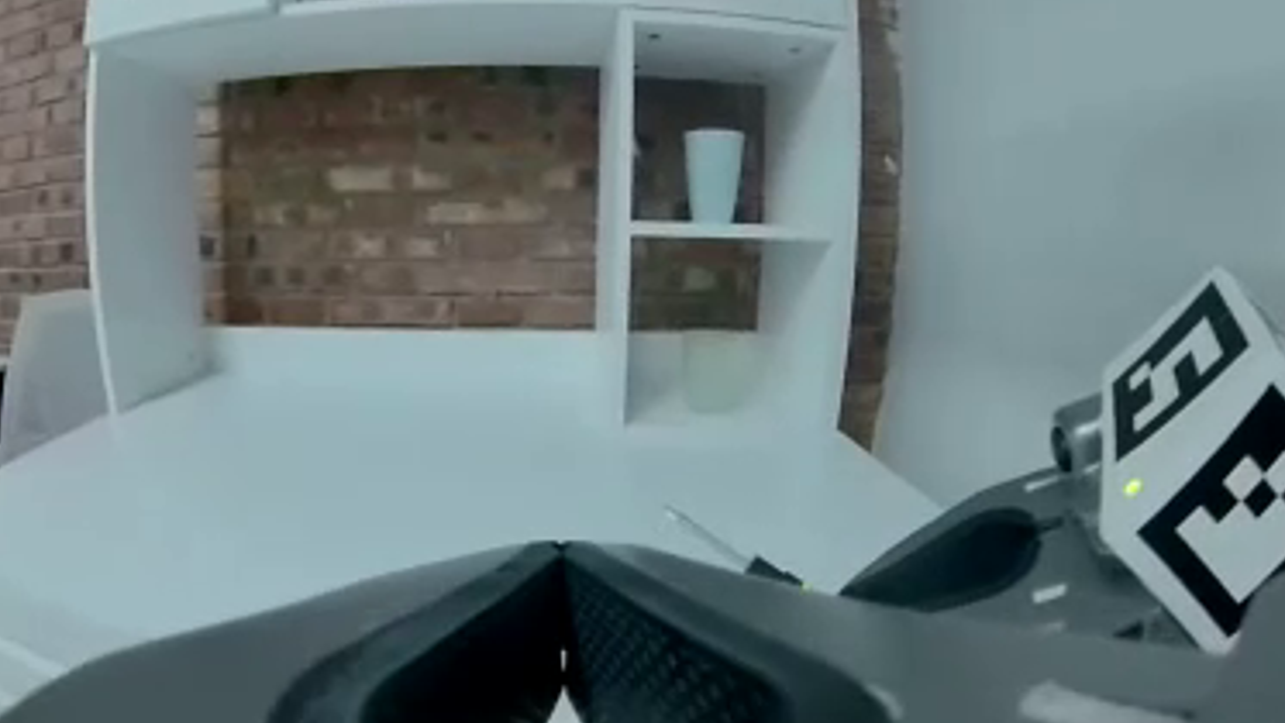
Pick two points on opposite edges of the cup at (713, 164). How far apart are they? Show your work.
Physical size ≈ 13.0 cm
Endpoints: (713, 129), (713, 225)
Size in pixels = 225 − 129 = 96 px
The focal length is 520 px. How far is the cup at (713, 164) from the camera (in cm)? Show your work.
Distance from the camera = focal length × physical size ÷ size in pixels = 520 × 13.0 ÷ 96 = 70.4 cm
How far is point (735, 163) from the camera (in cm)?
67.2
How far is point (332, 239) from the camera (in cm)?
87.9
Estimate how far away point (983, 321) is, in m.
0.734
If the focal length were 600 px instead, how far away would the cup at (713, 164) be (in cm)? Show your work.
Distance from the camera = focal length × physical size ÷ size in pixels = 600 × 13.0 ÷ 96 = 81.2 cm
